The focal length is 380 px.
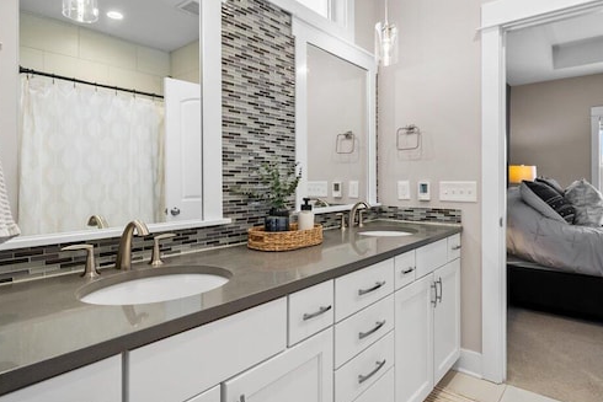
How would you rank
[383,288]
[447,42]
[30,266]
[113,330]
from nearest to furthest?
[113,330], [30,266], [383,288], [447,42]

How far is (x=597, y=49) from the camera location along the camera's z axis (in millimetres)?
4706

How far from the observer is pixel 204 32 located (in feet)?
4.98

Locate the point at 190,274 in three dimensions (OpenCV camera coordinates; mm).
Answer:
(-383, 251, 1296)

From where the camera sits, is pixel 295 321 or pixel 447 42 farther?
pixel 447 42

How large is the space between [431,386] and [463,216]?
99 cm

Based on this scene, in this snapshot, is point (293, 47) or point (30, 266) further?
point (293, 47)

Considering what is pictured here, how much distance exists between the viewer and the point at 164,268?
1.24 m

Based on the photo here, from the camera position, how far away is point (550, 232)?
3.40 meters

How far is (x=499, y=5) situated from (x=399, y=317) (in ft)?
6.12

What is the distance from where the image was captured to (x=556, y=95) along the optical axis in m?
5.73

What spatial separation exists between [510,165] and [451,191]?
410 centimetres

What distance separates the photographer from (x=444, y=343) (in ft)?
7.26

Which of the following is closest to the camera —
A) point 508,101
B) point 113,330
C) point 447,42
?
point 113,330

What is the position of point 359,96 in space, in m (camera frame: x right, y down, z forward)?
(0.39, -0.72, 2.63)

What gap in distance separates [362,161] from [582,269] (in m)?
2.04

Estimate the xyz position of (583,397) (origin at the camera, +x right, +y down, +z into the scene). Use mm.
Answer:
(1465, 1023, 2202)

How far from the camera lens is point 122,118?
4.23 feet

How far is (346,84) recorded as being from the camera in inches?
97.8

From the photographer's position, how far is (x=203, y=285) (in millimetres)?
1255

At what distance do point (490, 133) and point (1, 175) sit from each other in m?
2.36

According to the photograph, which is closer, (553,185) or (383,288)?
(383,288)

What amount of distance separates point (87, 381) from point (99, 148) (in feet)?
2.67
